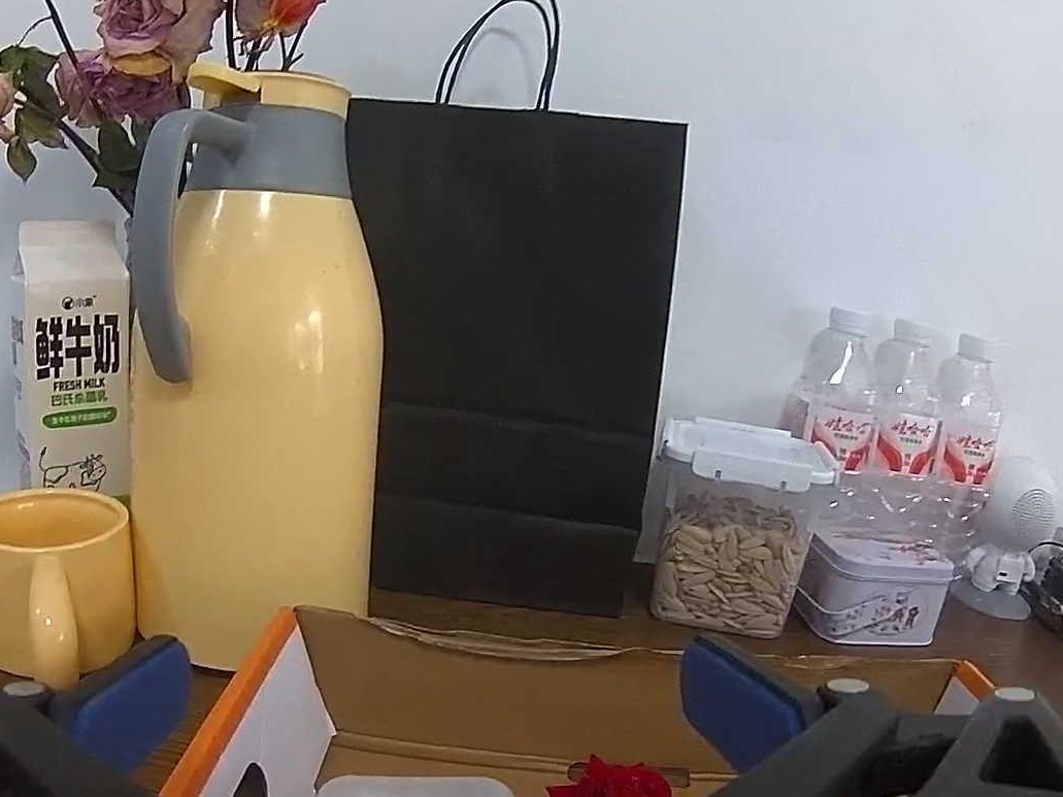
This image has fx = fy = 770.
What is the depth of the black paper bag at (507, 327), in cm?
50.9
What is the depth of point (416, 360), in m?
0.50
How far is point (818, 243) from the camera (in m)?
0.54
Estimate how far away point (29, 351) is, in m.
0.43
